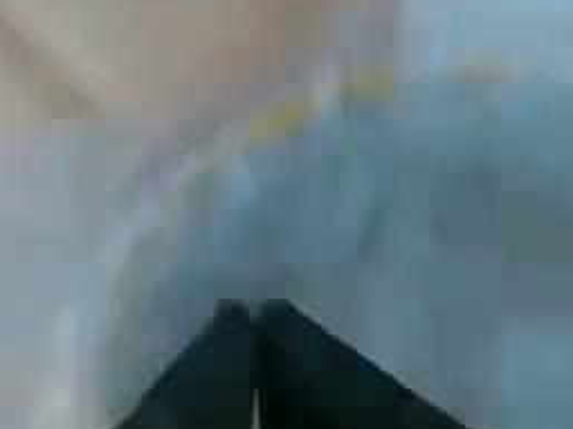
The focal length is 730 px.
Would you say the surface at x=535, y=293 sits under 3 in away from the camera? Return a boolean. False
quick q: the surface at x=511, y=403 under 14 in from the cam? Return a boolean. True
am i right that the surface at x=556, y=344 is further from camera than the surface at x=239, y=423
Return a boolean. True
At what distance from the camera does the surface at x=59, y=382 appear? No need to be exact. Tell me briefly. Maybe 8 in.
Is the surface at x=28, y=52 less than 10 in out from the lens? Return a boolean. True
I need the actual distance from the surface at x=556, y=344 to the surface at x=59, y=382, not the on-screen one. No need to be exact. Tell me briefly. Straight line: 5 in.
